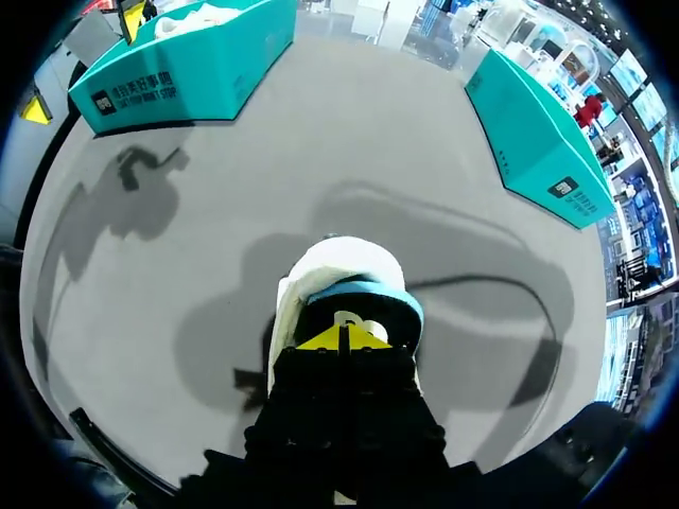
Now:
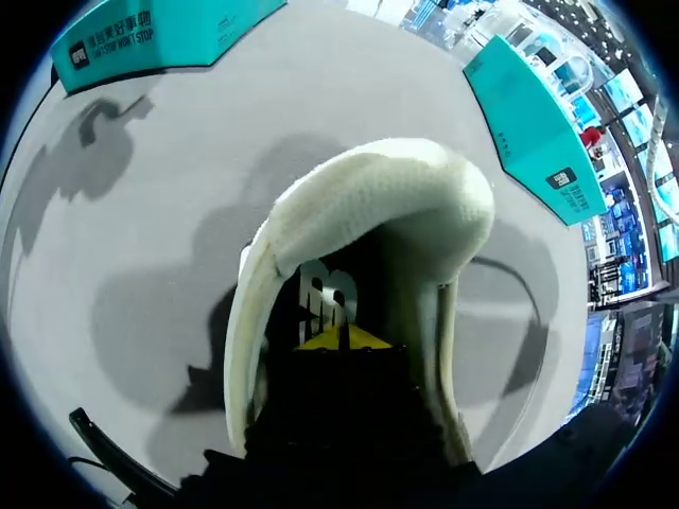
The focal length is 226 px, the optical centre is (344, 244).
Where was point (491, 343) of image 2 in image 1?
[499, 351]
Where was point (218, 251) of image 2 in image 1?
[257, 281]
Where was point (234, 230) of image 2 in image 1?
[270, 264]
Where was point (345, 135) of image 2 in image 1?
[358, 171]
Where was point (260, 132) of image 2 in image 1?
[284, 179]
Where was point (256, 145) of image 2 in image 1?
[282, 191]
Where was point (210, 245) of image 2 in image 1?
[250, 276]
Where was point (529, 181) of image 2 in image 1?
[532, 194]
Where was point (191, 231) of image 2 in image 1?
[234, 265]
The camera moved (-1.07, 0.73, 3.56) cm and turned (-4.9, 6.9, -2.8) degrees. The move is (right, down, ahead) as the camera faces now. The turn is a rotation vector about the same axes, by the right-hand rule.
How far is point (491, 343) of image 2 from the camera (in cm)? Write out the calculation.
Same point in image 1: (499, 351)
Lens distortion: too large to triangulate
Estimated depth: about 18.8 cm
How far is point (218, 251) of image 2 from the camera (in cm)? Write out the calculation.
Same point in image 1: (257, 281)
Lens distortion: too large to triangulate
Estimated depth: about 13.2 cm
